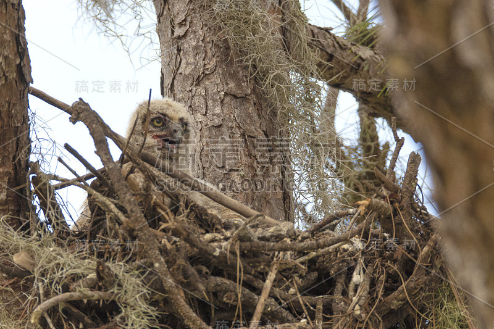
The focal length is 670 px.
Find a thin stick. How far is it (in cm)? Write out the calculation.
Pixel: (87, 165)
Edges: (64, 144), (111, 187)
Span in the image = √((111 - 64)² + (187 - 144)²) = 64 px
Real span ≈ 11.4 cm
Depth = focal length × real span / span in the image = 670 × 11.4 / 64 = 119.3 cm
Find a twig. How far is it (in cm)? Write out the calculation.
Pixel: (302, 244)
Edges: (218, 248), (368, 223)
Span in the image = √((368 - 218)² + (248 - 223)²) = 152 px
Real span ≈ 27.2 cm
Depth = focal length × real span / span in the image = 670 × 27.2 / 152 = 119.9 cm
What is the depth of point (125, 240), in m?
1.181
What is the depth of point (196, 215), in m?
1.260
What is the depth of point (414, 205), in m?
1.276
